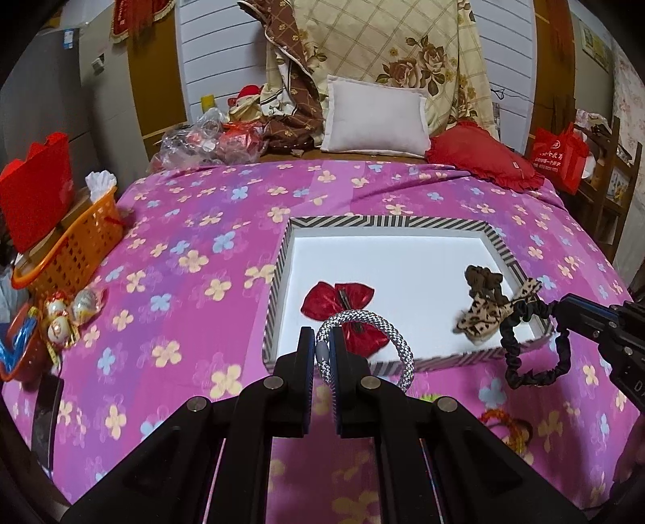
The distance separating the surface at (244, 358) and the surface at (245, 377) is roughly 0.8 in.
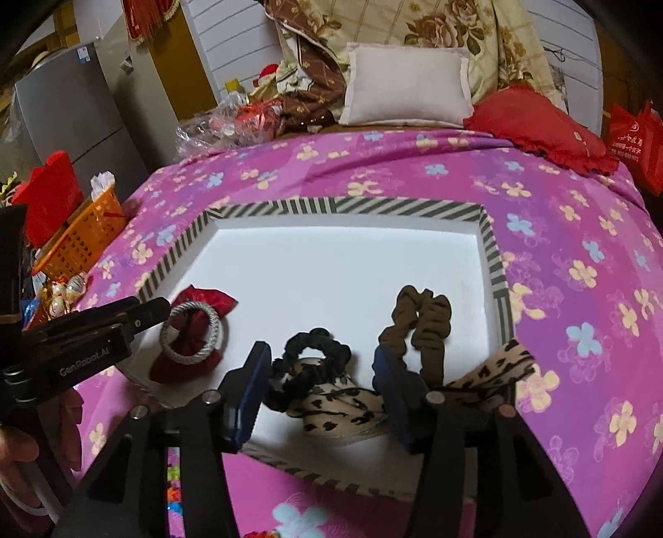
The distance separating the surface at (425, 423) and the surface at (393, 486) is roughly 3.0 in.
